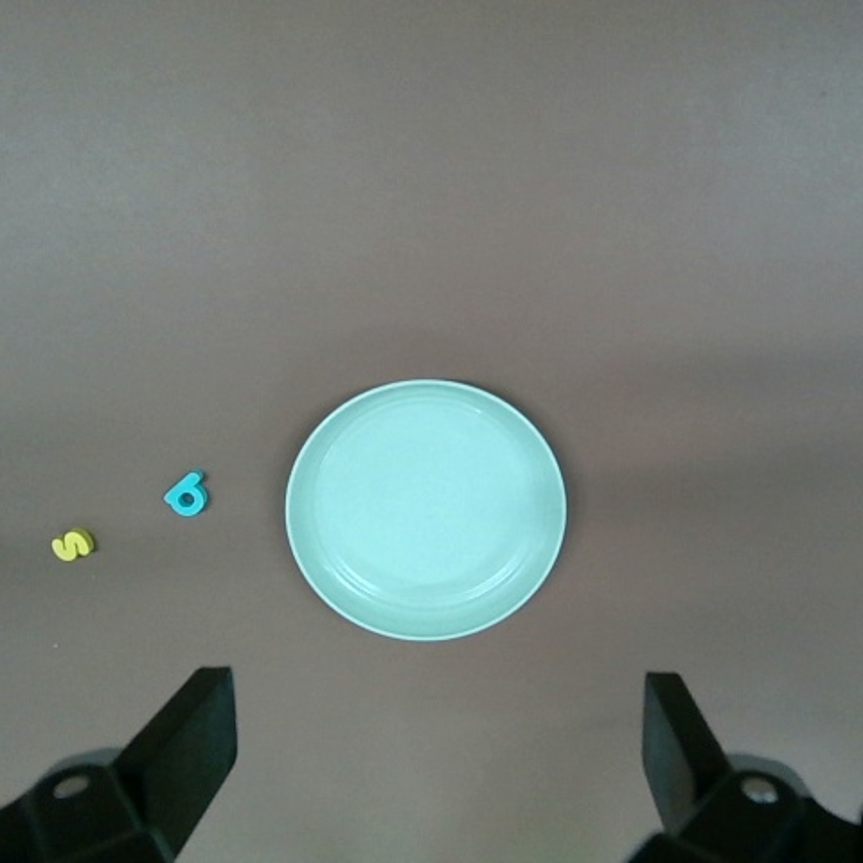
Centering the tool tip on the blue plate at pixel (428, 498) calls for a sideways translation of 3.2 cm to the left.
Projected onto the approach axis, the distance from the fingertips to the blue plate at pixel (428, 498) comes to 34.6 cm.
